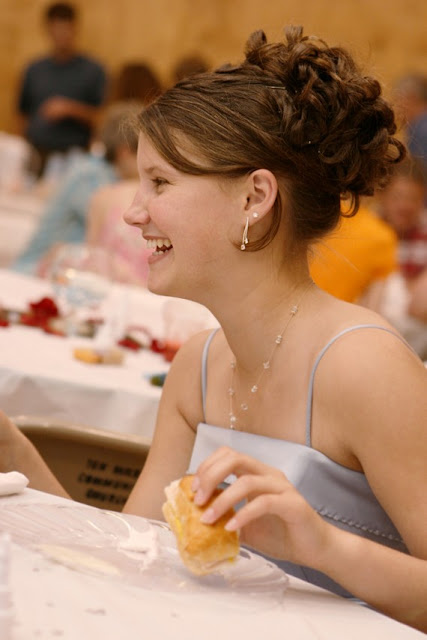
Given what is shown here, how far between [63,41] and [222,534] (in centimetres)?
1369

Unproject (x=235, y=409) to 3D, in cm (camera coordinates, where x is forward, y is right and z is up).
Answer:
(273, 4, -15)

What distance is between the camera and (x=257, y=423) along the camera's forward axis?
2.63 metres

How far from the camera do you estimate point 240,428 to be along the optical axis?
8.87 feet

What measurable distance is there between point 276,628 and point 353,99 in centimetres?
103

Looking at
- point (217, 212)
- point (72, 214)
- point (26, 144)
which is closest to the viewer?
point (217, 212)

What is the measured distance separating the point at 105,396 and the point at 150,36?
12.4 m

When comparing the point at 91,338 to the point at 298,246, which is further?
the point at 91,338

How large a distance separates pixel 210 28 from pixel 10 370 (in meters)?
12.1

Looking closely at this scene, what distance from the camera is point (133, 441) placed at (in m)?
3.43

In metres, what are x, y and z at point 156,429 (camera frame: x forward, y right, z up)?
(2.93, -0.10, -0.20)

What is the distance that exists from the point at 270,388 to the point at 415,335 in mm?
5732

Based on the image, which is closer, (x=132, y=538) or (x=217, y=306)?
(x=132, y=538)

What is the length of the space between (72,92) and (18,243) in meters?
6.05

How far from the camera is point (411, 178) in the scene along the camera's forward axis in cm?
914

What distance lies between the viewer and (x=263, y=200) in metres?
2.51

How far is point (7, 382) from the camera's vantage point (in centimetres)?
392

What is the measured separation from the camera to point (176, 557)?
2.04m

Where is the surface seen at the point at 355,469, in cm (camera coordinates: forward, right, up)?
(246, 21, -22)

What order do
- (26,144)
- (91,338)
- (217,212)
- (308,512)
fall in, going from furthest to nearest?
1. (26,144)
2. (91,338)
3. (217,212)
4. (308,512)

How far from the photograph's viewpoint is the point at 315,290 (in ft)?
8.69

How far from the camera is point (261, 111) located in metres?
2.51

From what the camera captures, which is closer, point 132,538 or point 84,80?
point 132,538
